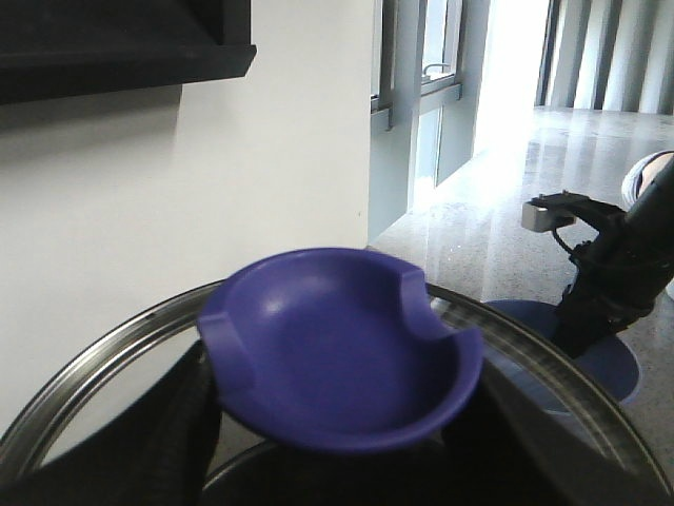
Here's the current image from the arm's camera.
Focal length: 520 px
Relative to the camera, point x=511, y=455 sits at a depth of 0.094 metres.
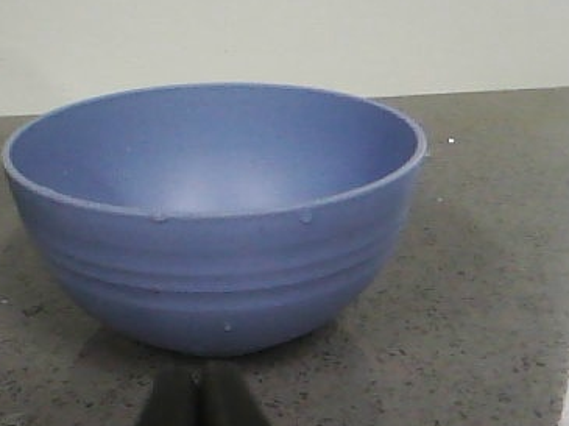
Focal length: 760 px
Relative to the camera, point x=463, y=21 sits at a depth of 0.619 metres.
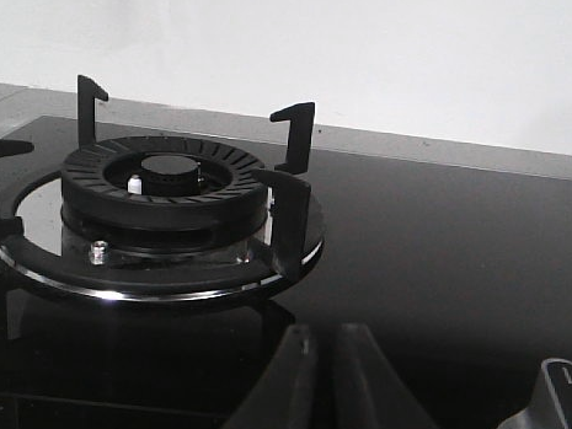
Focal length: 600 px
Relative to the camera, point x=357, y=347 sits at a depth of 0.101 metres.
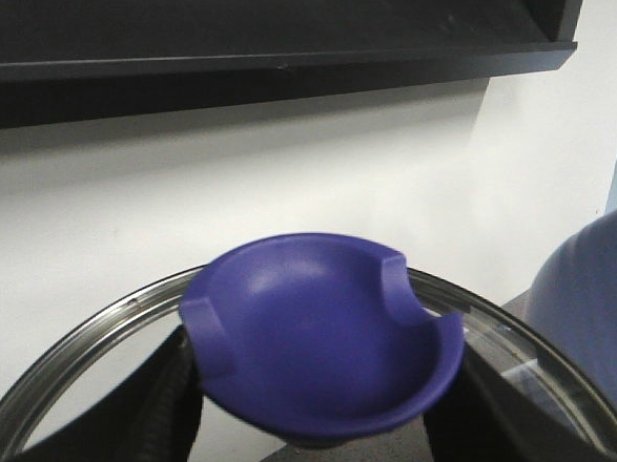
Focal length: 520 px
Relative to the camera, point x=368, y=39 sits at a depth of 0.292 metres.
